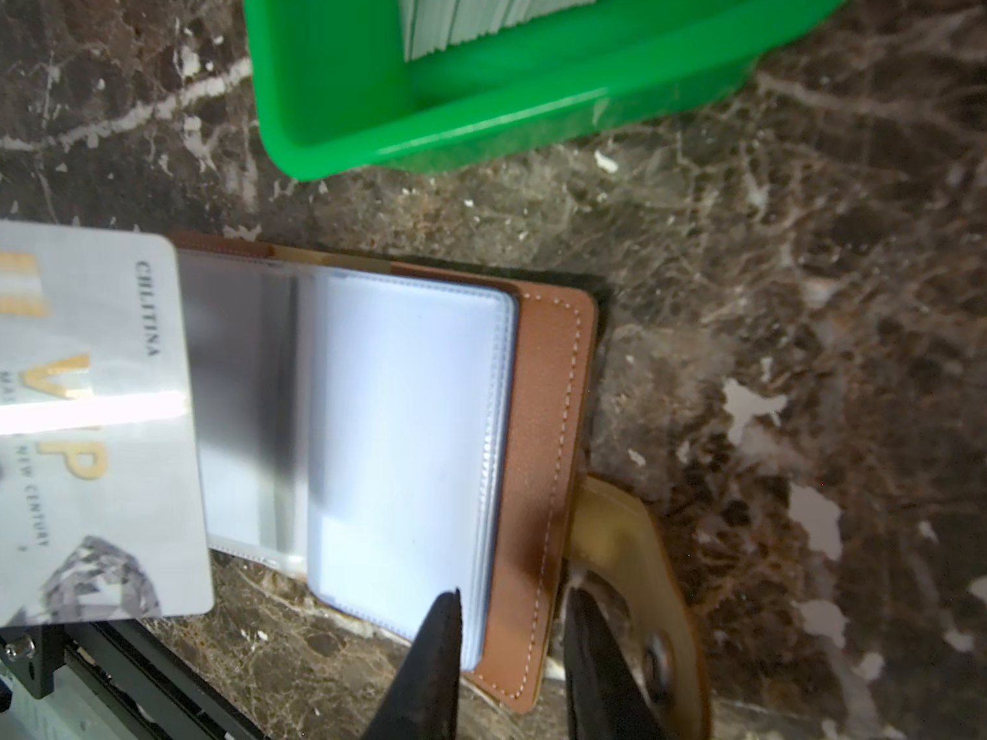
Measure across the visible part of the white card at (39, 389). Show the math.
Actual size ≈ 8.5 cm
Edge pixels: (22, 223), (65, 622)
Size in the image = √((65 − 22)² + (622 − 223)²) = 401 px
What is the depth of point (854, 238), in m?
0.081
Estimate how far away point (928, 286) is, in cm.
7.8
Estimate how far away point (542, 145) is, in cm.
10.2
